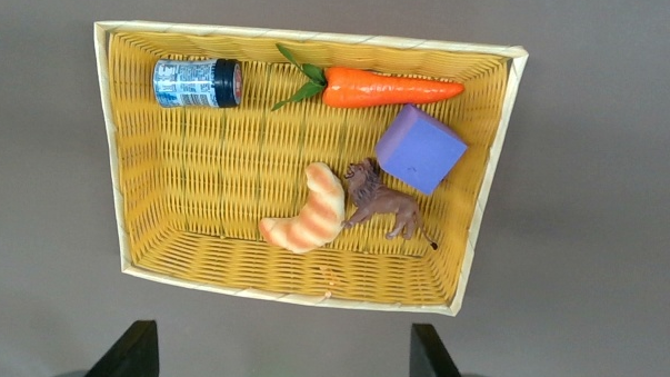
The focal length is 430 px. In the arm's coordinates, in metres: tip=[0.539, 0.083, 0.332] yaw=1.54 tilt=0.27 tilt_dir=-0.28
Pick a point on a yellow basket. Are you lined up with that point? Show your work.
Yellow basket: pixel (115, 152)
Spot straight below the gripper: (323, 120)
Gap right in the picture ≈ -0.210 m
Gap up in the picture ≈ -0.018 m
Picture right, in the arm's axes = (cos(yaw), sin(yaw)) = (cos(1.54), sin(1.54)) = (0.031, 1.000)
Picture up, in the arm's axes = (-sin(yaw), cos(yaw)) = (-1.000, 0.031)
Move = gap right × picture right + gap up × picture up = -0.210 × (0.031, 1.000) + (-0.018) × (-1.000, 0.031) = (0.011, -0.211) m
New position = tip + move = (0.539, 0.083) + (0.011, -0.211) = (0.550, -0.128) m
Length of the move = √(0.011² + (-0.211)²) = 0.211 m
Lined up (within 0.02 m)? 0.211 ≥ 0.02, so no
